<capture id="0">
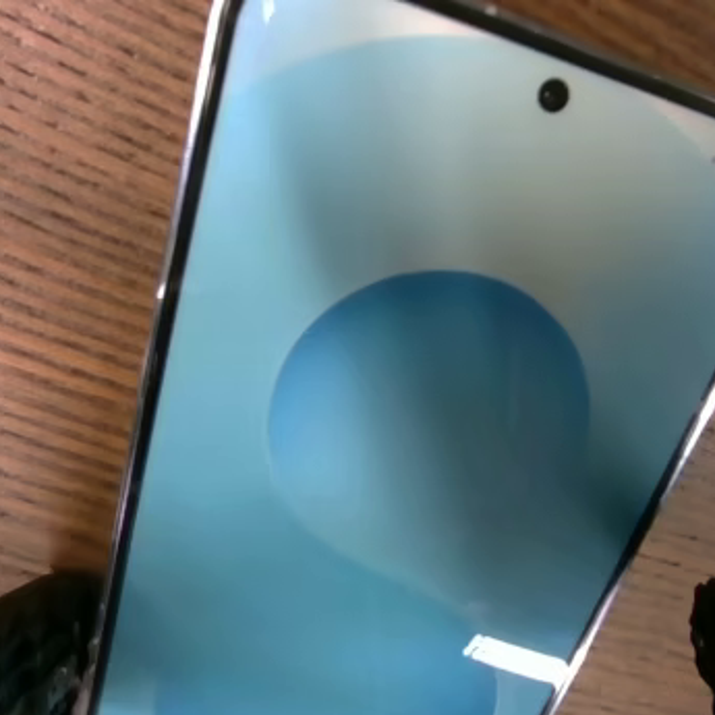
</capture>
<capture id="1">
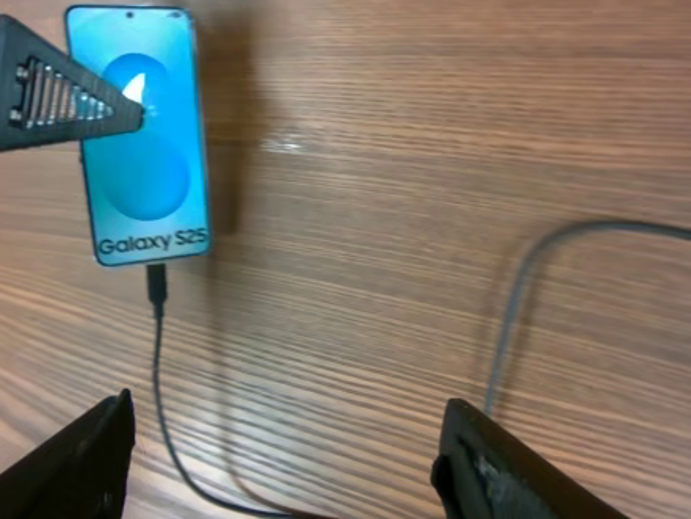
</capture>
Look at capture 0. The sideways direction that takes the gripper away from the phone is left.
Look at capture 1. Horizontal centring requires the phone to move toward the right.
